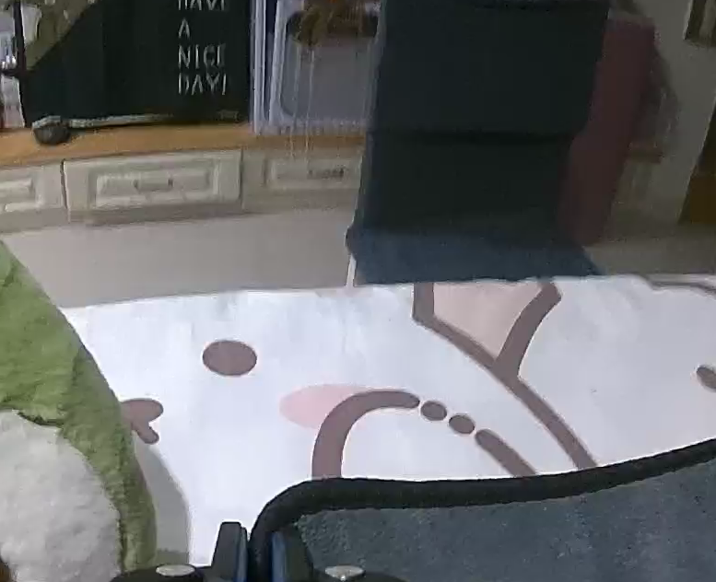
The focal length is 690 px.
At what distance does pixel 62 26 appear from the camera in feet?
5.215

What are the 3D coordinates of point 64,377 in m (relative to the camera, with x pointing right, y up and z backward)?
(-0.074, -0.021, -0.163)

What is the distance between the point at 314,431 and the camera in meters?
0.279

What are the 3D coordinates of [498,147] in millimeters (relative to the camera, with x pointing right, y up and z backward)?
(222, 227, -1057)

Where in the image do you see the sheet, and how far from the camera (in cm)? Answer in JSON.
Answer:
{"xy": [448, 354], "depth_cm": 33.3}

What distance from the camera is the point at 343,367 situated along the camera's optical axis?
0.313 meters

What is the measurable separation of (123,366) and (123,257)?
1517 millimetres

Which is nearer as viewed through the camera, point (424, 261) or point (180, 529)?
point (180, 529)

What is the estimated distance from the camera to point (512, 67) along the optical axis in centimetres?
97.8

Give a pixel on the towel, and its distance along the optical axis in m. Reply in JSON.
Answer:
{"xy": [614, 565], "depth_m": 0.199}

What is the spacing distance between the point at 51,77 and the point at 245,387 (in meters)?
1.675

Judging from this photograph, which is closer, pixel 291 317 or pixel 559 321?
pixel 291 317

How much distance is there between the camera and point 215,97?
1808mm

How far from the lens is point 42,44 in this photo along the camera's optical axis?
159.8 cm

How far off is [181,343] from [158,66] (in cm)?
160.0

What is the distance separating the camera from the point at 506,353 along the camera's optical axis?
341 mm

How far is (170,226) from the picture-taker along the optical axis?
6.137 ft

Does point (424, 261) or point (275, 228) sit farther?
point (275, 228)

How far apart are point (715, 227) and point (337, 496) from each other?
2.693m

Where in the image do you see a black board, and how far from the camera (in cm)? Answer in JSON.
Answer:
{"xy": [204, 40], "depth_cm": 171.3}
